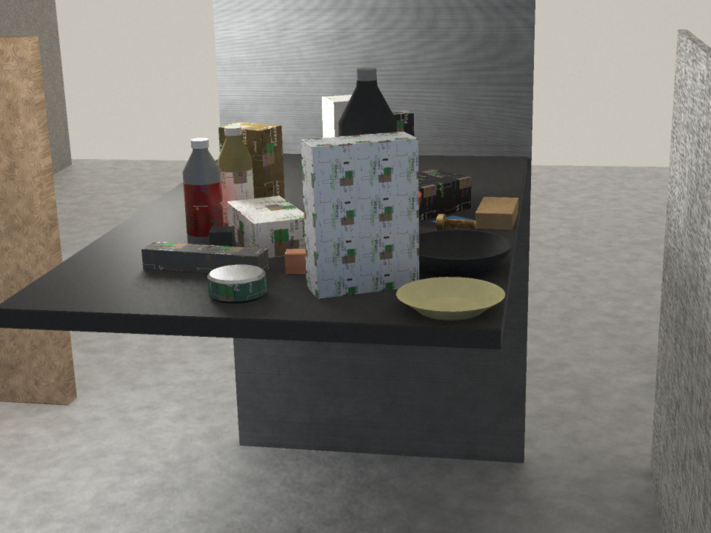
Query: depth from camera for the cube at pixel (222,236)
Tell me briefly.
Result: I'd say 5.8ft.
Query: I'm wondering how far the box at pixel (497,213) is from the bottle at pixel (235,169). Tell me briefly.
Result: Looks like 1.5ft.
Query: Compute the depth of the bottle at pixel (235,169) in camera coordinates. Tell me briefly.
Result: Depth: 6.2ft.
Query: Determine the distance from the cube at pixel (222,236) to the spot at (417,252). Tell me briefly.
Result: ~1.2ft
